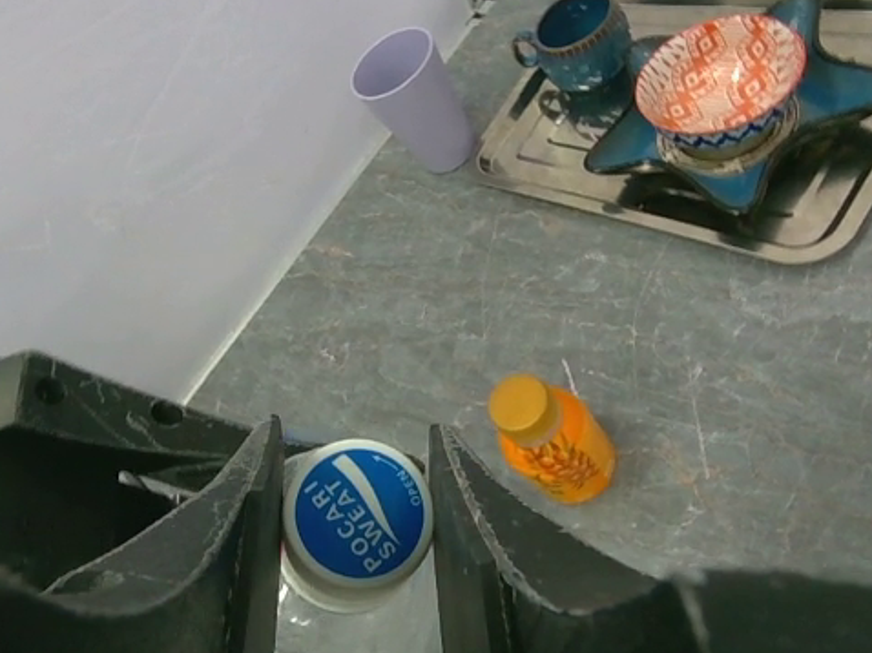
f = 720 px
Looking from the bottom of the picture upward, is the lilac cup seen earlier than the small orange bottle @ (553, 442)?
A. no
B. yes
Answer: A.
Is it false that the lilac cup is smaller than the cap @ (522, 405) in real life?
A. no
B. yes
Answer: B.
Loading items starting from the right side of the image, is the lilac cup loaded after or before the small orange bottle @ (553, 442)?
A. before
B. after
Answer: B.
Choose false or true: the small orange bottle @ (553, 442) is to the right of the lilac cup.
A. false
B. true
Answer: B.
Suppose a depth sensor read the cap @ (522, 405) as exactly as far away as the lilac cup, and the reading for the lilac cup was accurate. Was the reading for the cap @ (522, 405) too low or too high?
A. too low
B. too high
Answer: B.
